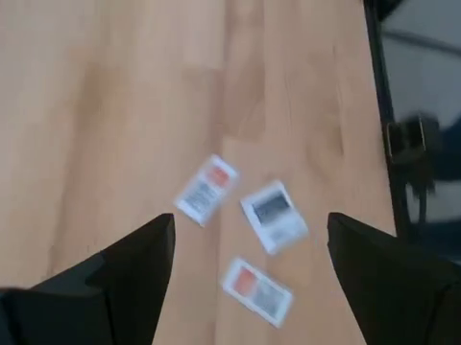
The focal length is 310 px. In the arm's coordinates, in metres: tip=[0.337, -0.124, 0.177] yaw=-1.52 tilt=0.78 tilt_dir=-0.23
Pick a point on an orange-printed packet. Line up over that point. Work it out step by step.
Orange-printed packet: at (264, 296)
Going straight down, the gripper lands at: (184, 274)
Gap right in the picture ≈ 0.073 m
Gap up in the picture ≈ -0.018 m
Picture right, in the arm's axes = (cos(yaw), sin(yaw)) = (cos(-1.52), sin(-1.52)) = (0.051, -0.999)
Picture up, in the arm's axes = (-sin(yaw), cos(yaw)) = (0.999, 0.051)
Move = gap right × picture right + gap up × picture up = 0.073 × (0.051, -0.999) + (-0.018) × (0.999, 0.051) = (-0.014, -0.074) m
Goal = tip + move = (0.337, -0.124) + (-0.014, -0.074) = (0.323, -0.198) m
Length of the move = √((-0.014)² + (-0.074)²) = 0.075 m
Lined up before moving (within 0.02 m)? 0.075 ≥ 0.02, so no
